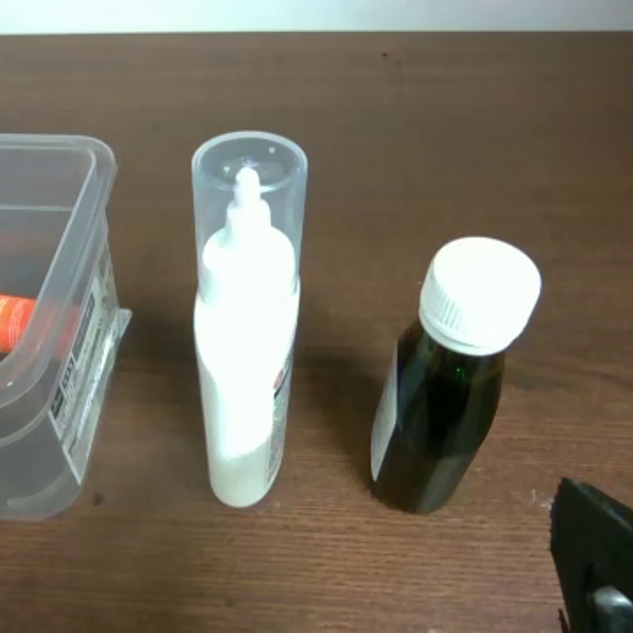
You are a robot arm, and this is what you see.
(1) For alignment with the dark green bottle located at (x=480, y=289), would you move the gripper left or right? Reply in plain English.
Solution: Right, I think.
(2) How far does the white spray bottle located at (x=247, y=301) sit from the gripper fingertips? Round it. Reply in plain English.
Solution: 7 centimetres, roughly.
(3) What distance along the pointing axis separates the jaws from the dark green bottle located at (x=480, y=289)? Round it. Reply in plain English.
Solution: 7 centimetres in the pointing direction.
